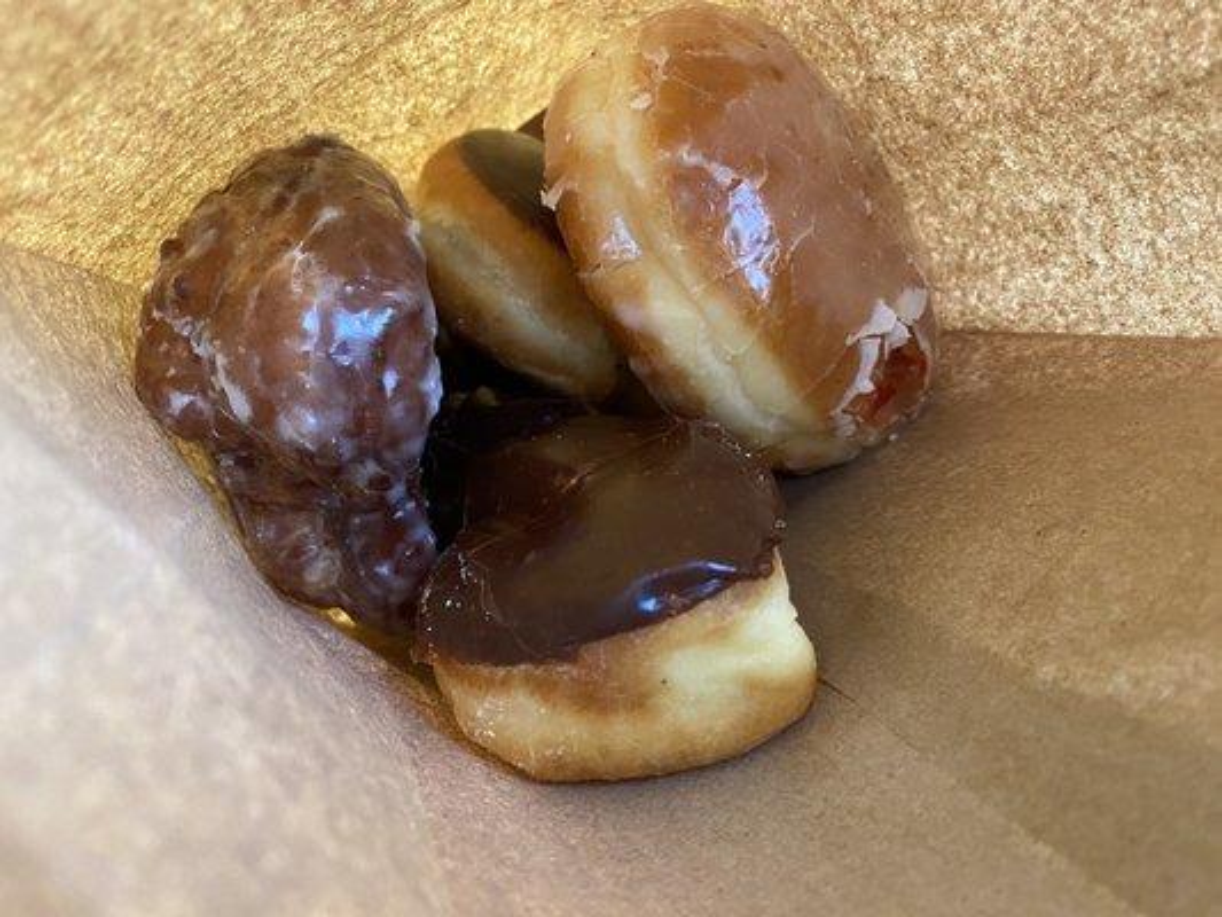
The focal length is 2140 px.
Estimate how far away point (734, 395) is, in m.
0.475
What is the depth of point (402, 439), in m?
0.445
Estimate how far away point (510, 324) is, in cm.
49.3
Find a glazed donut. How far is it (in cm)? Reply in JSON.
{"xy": [306, 372], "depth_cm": 43.0}
